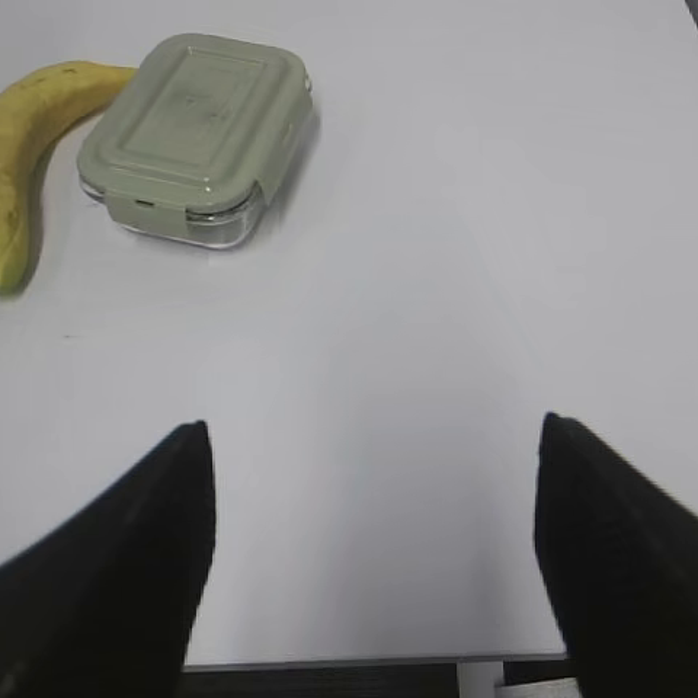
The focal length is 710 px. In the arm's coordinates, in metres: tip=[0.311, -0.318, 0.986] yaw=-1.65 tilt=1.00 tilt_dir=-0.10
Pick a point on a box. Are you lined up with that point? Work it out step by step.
Box: pixel (199, 134)
Where the gripper would land if lowered straight down: (346, 666)
Gap right in the picture ≈ -0.089 m
Gap up in the picture ≈ 0.272 m
Picture right, in the arm's axes = (cos(yaw), sin(yaw)) = (cos(-1.65), sin(-1.65)) = (-0.079, -0.997)
Picture up, in the arm's axes = (-sin(yaw), cos(yaw)) = (0.997, -0.079)
Move = gap right × picture right + gap up × picture up = -0.089 × (-0.079, -0.997) + 0.272 × (0.997, -0.079) = (0.278, 0.067) m
Target = tip + move = (0.311, -0.318) + (0.278, 0.067) = (0.589, -0.251) m
Length of the move = √(0.278² + 0.067²) = 0.286 m
Lined up (within 0.02 m)? 0.286 ≥ 0.02, so no
